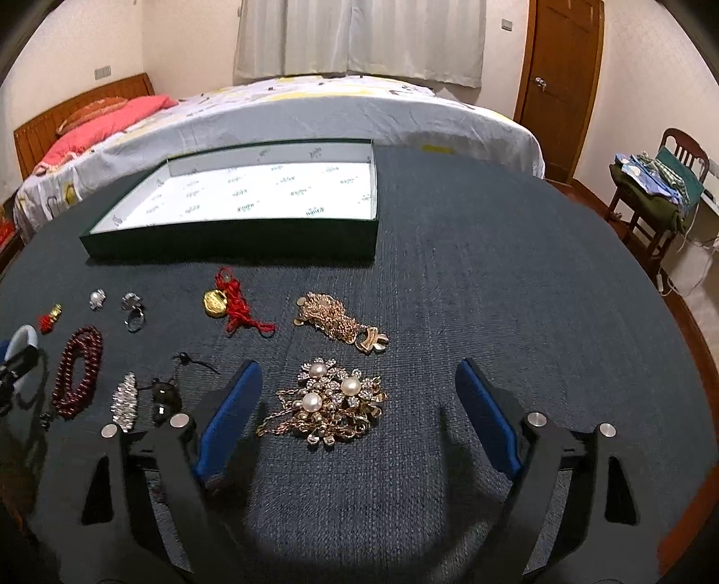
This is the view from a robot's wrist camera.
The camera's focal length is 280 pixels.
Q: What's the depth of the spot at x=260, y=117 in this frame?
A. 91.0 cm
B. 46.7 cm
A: B
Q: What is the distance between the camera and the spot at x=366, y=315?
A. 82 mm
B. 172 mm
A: B
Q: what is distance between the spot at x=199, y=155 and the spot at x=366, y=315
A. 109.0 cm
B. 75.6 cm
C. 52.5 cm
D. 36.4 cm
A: D
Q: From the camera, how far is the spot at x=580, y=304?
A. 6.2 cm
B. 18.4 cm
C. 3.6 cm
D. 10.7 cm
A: B
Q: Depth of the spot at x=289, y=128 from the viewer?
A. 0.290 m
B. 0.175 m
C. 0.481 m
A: C
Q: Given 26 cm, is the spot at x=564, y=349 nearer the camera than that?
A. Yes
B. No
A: A
